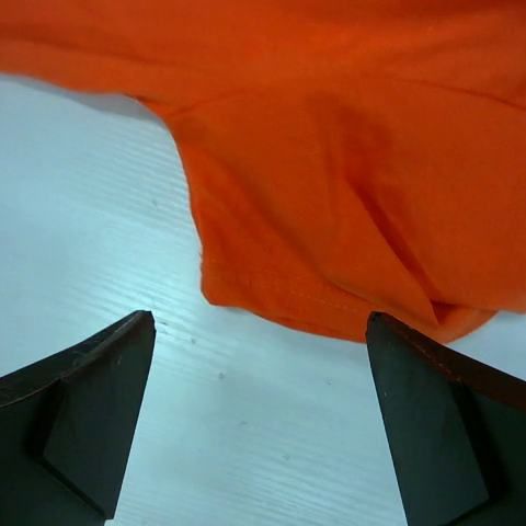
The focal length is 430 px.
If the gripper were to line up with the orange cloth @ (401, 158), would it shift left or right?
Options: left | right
right

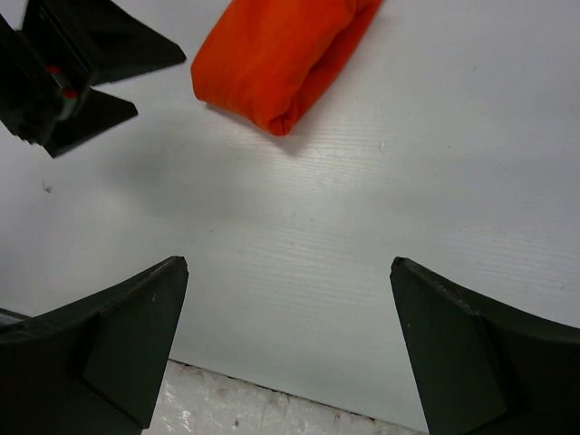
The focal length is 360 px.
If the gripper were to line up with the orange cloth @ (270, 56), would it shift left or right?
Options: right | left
left

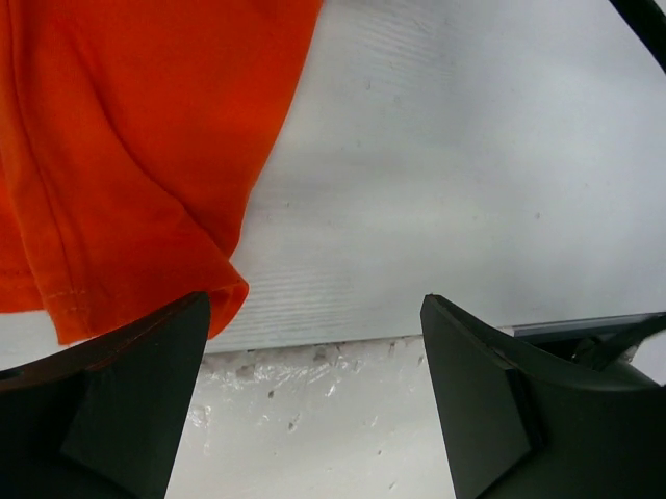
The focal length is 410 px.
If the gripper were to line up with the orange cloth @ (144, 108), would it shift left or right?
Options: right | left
left

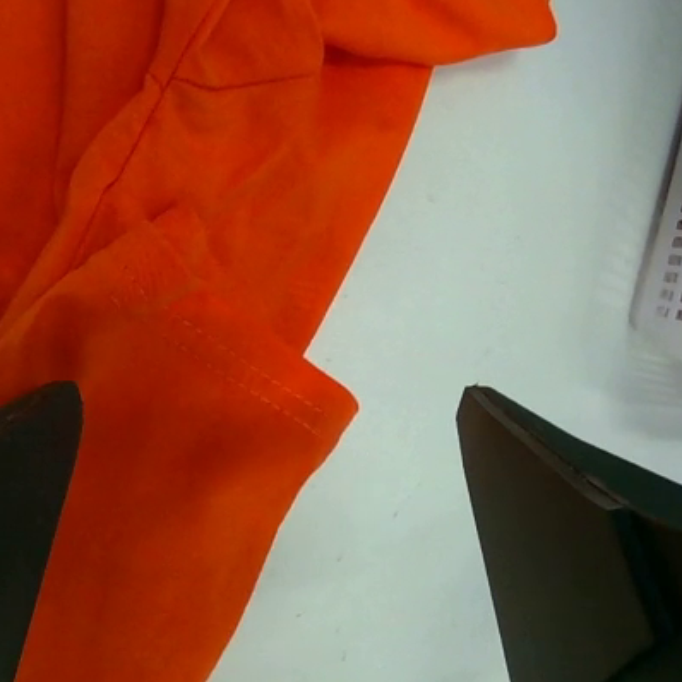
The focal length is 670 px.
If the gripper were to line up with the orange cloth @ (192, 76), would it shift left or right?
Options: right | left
left

